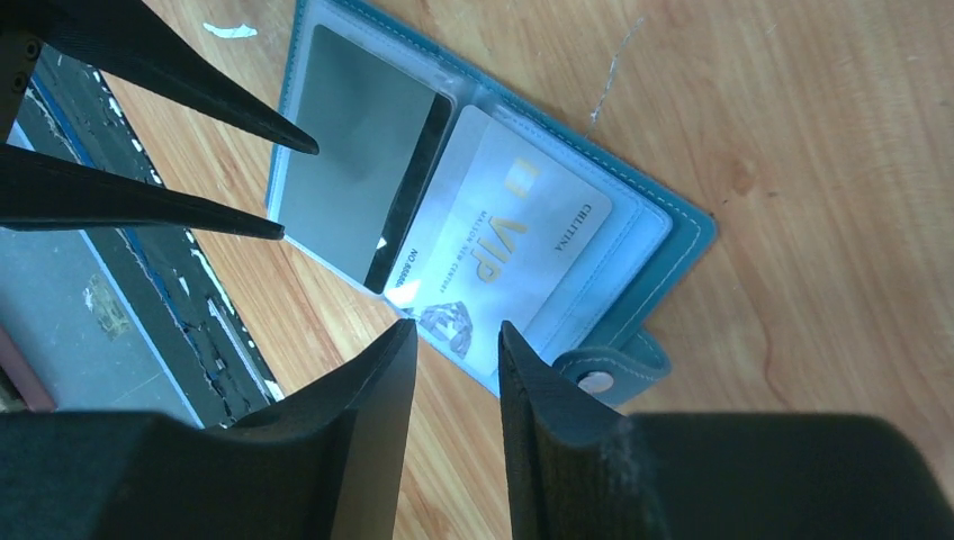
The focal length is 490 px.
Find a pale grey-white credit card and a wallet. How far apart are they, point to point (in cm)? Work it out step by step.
Pale grey-white credit card: pixel (511, 214), depth ≈ 15.3 cm
Wallet: pixel (478, 218), depth ≈ 15.9 cm
Difference across the image ≈ 1.0 cm
Depth difference = 15.9 − 15.3 = 0.6 cm
Distance = √(difference across the image² + depth difference²) = √(1.0² + 0.6²) = 1.2 cm
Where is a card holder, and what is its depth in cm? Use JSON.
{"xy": [584, 332], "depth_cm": 15.7}
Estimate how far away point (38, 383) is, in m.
0.545
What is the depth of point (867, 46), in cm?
10.5
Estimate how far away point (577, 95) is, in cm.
14.0
